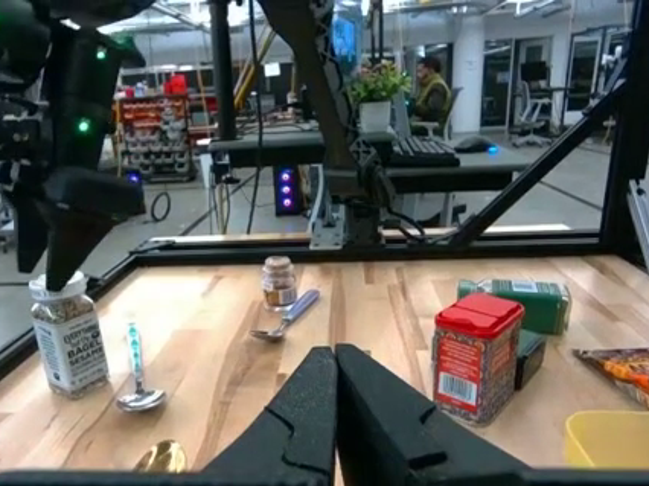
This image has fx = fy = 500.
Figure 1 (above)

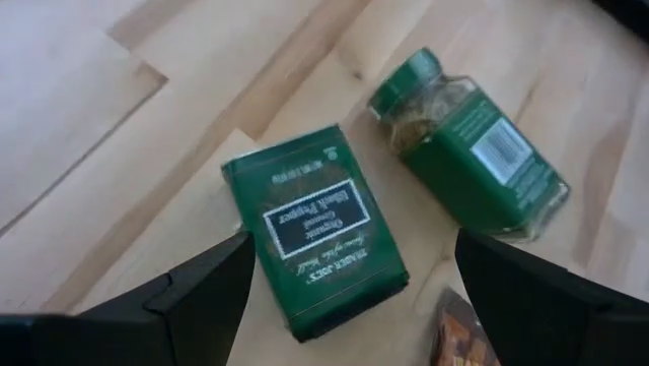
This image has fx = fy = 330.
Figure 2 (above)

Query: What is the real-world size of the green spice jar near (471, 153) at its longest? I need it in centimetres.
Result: 10.7
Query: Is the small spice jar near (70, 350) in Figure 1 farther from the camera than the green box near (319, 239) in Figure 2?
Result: Yes.
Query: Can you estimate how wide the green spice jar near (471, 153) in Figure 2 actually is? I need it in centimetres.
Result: 5.3
